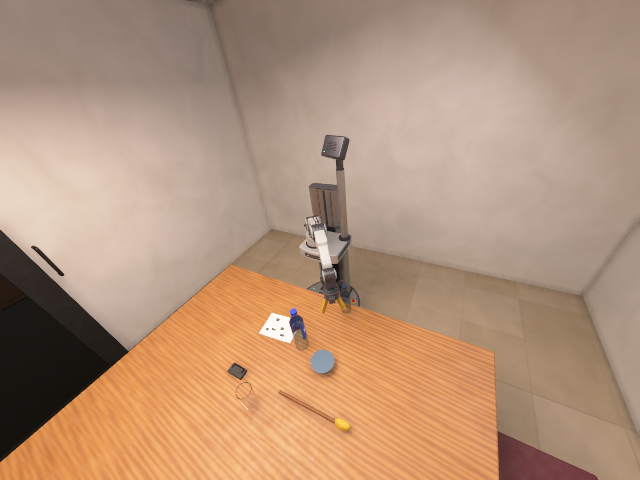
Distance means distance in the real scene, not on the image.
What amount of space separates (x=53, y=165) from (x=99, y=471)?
6.138 ft

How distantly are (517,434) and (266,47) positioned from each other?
3.650m

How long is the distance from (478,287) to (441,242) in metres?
0.569

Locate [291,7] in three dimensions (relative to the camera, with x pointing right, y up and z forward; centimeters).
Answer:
(-24.4, 199.2, 204.8)

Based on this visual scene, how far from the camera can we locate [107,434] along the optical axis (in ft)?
3.663

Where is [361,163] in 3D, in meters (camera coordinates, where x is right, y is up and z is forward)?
(0.439, 0.810, 2.530)

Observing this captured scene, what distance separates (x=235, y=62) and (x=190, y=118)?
804 millimetres

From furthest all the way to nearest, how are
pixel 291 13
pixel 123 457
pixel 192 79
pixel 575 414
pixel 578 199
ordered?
1. pixel 192 79
2. pixel 291 13
3. pixel 578 199
4. pixel 575 414
5. pixel 123 457

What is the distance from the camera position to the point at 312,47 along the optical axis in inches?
84.32

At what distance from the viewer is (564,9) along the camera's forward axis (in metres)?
1.407

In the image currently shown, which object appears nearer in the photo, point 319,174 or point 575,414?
point 575,414

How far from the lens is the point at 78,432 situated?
1.138 metres

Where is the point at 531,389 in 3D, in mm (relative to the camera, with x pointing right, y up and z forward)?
(1481, -1047, 1674)

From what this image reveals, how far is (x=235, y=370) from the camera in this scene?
1.276 meters

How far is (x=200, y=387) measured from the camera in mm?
1242

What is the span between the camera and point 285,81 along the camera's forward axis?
2.428m

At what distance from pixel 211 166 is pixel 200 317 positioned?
1804 millimetres

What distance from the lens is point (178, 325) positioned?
5.212 feet

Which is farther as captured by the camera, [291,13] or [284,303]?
[291,13]

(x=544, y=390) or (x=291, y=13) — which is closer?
(x=544, y=390)

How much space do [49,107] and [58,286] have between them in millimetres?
1224

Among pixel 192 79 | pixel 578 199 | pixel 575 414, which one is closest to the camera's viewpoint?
pixel 575 414

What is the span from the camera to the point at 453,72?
1.790 metres
